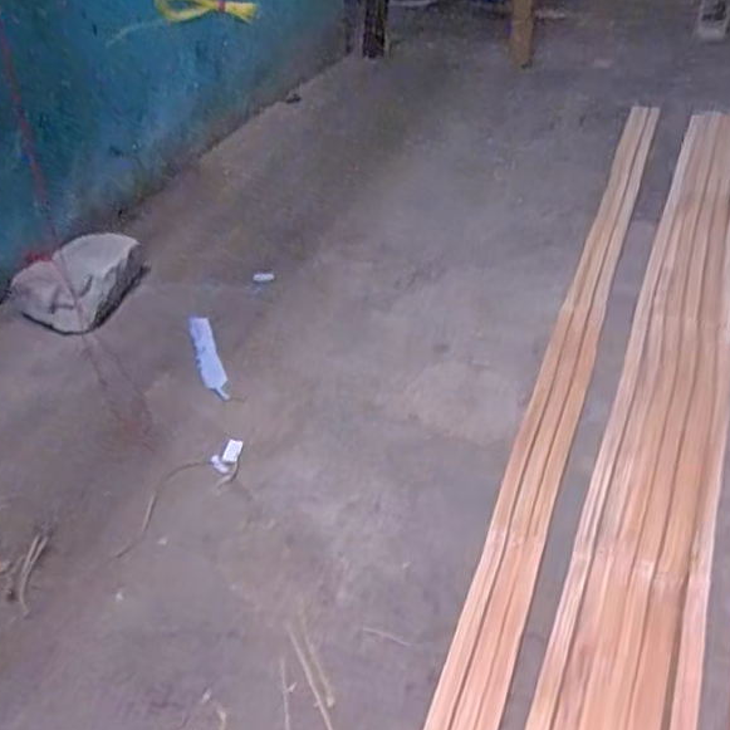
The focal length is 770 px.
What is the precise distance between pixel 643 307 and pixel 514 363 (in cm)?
25.5

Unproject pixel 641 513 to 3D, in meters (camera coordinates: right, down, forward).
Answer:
(0.308, 0.166, 0.855)

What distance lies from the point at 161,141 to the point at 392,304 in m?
0.629

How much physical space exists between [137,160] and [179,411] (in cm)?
63.7

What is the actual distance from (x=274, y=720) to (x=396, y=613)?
6.32 inches

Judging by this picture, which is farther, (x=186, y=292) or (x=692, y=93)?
(x=692, y=93)

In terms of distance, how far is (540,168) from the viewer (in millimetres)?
1602

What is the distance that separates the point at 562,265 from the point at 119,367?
2.395 ft

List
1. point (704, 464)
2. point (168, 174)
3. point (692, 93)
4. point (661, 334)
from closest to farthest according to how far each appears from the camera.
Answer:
1. point (704, 464)
2. point (661, 334)
3. point (168, 174)
4. point (692, 93)

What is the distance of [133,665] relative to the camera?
28.68 inches

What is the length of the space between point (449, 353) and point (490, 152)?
0.735 metres

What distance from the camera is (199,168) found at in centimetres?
160.9

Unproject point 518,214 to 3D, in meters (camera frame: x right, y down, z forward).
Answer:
(0.286, -0.281, 1.447)

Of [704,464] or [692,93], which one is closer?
[704,464]

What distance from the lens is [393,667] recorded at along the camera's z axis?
72.4 centimetres

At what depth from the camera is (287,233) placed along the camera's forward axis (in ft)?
4.629

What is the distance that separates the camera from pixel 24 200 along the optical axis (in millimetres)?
1228

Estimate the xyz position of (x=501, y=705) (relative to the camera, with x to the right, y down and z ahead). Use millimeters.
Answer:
(124, 308, 685)

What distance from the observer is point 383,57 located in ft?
7.116

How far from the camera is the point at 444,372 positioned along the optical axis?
1074mm

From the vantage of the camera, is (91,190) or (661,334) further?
(91,190)

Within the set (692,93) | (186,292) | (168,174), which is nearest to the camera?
(186,292)

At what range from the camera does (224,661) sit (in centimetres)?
73.5
